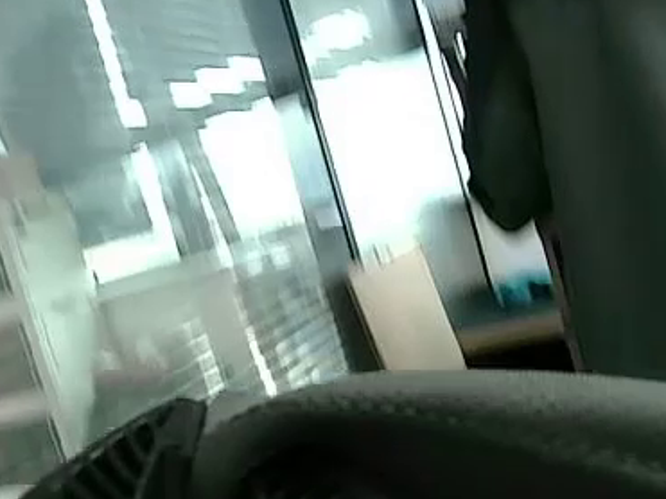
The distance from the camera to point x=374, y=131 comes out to 330.1 cm.
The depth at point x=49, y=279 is 98.5 cm.
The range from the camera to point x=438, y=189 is 339.9 cm.
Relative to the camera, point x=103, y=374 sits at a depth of 102.6 cm.
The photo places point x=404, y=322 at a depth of 193.0 cm.
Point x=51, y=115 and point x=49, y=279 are 25.0 cm apart.
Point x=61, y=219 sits 104.6 cm from the camera.
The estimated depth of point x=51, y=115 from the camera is 109.6 cm.
